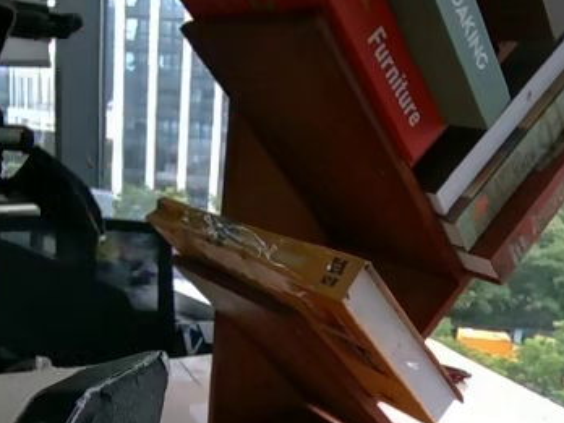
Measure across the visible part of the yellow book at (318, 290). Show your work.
Real span ≈ 19.7 cm
Endpoints: (212, 212), (460, 395)
Span in the image = √((460 - 212)² + (395 - 212)²) = 308 px
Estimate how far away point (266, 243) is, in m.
0.36
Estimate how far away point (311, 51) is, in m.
0.34
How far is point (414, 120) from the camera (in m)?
0.37
